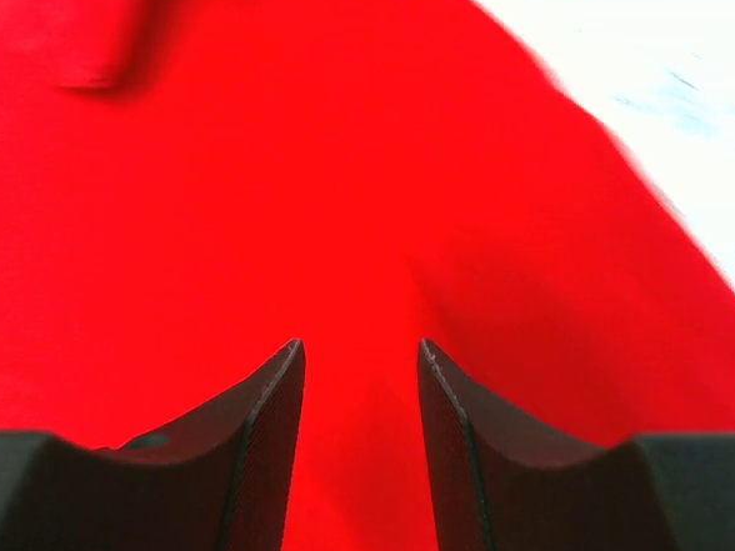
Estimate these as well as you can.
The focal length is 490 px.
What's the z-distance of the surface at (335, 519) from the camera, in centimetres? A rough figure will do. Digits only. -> 22
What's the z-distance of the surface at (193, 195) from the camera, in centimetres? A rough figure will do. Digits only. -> 27
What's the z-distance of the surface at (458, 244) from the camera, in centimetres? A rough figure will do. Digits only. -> 22
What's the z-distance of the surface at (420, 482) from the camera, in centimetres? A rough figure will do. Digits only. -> 22
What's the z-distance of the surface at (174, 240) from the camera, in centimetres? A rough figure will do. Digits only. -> 27
